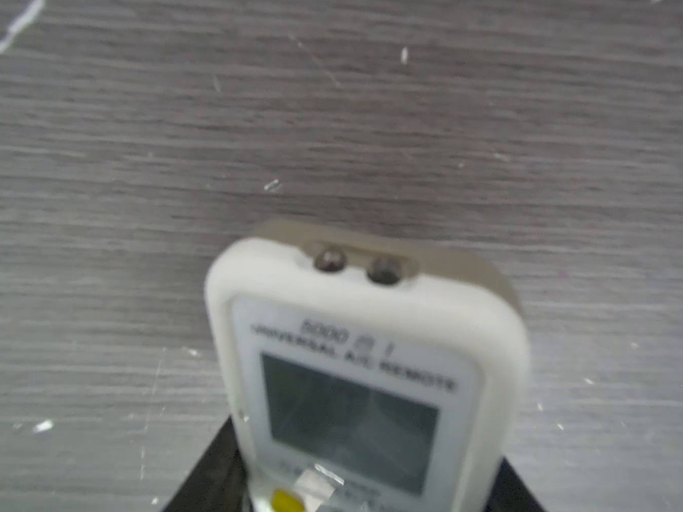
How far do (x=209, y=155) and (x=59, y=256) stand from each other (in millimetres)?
51

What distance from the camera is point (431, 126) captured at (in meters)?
0.080

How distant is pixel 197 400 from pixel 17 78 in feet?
0.312

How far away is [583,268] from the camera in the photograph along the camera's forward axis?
0.317 feet

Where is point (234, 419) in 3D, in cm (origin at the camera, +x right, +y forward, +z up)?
(-1.9, 6.5, -2.7)

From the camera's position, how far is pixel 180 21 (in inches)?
2.78

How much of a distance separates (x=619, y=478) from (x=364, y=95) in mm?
162

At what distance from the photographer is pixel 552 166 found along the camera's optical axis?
84 mm

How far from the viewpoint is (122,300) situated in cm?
10.1

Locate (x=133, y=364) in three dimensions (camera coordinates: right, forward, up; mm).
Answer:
(-65, 111, -31)

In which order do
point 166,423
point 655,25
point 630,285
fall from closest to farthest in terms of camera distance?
point 655,25, point 630,285, point 166,423

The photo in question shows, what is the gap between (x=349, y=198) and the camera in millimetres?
88

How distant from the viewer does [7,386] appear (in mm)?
115

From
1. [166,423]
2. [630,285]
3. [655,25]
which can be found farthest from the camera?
[166,423]

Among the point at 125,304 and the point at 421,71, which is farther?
the point at 125,304

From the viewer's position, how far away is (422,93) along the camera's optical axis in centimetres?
7.7

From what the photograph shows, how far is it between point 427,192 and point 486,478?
5.7 cm

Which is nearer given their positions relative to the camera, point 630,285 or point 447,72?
point 447,72

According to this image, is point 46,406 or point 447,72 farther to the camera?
point 46,406

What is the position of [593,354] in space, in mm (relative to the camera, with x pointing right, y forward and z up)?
(80, 110, -29)

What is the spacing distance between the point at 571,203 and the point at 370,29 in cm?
6.6

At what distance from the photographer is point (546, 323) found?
10.4 centimetres

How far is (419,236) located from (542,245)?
3.5 centimetres
